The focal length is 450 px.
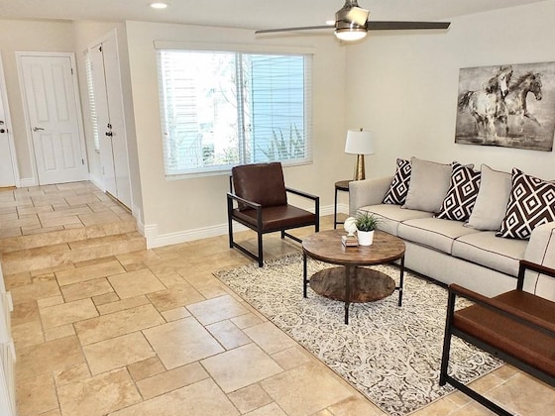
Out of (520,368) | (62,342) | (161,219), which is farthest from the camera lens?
(161,219)

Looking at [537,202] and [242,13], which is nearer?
[537,202]

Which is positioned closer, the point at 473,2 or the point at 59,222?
the point at 473,2

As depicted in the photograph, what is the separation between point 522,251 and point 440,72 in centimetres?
218

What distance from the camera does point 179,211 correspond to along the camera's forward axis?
16.4ft

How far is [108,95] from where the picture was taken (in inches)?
213

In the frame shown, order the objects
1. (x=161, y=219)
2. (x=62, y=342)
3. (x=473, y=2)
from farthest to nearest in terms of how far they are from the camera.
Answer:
(x=161, y=219) → (x=473, y=2) → (x=62, y=342)

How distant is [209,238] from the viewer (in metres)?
5.19

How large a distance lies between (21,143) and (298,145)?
430cm

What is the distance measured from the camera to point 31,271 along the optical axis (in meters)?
4.32

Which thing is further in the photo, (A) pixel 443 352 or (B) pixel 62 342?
(B) pixel 62 342

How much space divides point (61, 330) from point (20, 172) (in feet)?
15.1

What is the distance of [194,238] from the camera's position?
5.14 metres

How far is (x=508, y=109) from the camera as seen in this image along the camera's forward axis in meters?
3.95

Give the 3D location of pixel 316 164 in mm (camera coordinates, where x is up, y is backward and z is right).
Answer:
(563, -5833, 512)

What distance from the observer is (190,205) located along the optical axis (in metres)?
5.04

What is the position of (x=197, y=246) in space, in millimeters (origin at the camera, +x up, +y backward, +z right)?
(-421, -4935, -878)

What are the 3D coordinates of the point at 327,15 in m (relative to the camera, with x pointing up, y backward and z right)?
(1.75, -4.06, 0.45)

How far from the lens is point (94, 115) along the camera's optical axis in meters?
6.36

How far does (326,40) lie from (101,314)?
4058 mm

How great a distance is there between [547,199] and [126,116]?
13.3ft

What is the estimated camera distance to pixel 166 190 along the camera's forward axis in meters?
4.86

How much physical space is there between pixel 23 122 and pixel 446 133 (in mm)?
5977
